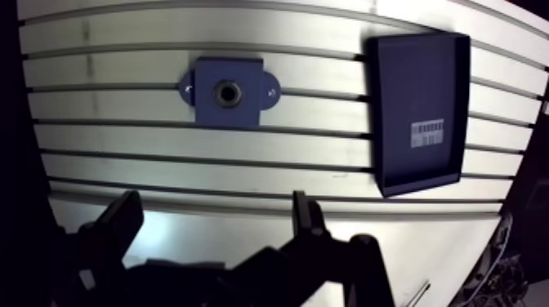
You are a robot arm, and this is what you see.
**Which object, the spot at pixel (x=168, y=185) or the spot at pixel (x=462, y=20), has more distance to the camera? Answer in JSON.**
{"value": "spot at pixel (x=168, y=185)"}

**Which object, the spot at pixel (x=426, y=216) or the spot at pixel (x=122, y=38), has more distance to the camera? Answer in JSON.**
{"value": "spot at pixel (x=426, y=216)"}

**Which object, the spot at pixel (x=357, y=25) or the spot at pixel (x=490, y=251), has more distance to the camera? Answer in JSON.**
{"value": "spot at pixel (x=490, y=251)"}

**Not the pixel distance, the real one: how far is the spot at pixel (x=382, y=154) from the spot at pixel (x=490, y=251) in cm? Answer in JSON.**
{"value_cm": 38}

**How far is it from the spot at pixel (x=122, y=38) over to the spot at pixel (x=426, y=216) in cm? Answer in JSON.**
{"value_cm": 51}

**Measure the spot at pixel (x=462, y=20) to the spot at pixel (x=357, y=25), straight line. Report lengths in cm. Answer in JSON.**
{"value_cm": 15}

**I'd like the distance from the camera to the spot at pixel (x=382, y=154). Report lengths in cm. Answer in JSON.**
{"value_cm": 37}

